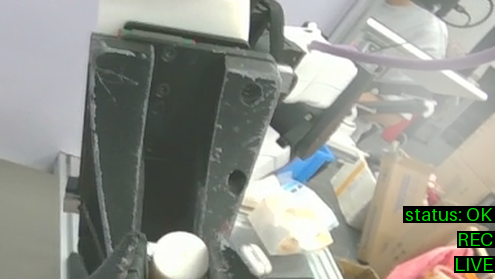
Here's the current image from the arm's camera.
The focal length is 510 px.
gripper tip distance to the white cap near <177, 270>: 4.0 centimeters.
